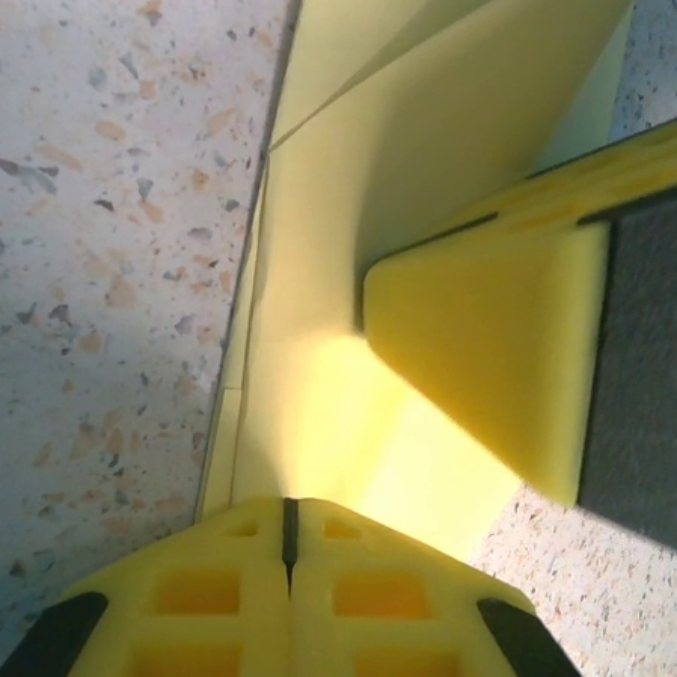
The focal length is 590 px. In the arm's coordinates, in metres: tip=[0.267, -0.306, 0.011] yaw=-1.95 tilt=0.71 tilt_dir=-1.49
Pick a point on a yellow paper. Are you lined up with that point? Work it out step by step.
Yellow paper: at (439, 67)
Spot straight below the gripper: (279, 521)
Error right in the picture ~ 0.032 m
Error up in the picture ~ 0.074 m
Picture right, in the arm's axes = (cos(yaw), sin(yaw)) = (cos(-1.95), sin(-1.95)) = (-0.370, -0.929)
Picture up, in the arm's axes = (-sin(yaw), cos(yaw)) = (0.929, -0.370)
Move = error right * picture right + error up * picture up = 0.032 * (-0.370, -0.929) + 0.074 * (0.929, -0.370) = (0.057, -0.057) m
Target = tip + move = (0.267, -0.306) + (0.057, -0.057) = (0.324, -0.363) m
Distance to move = sqrt(0.057**2 + (-0.057)**2) = 0.081 m
Lined up (within 0.02 m)? 0.081 >= 0.02, so no
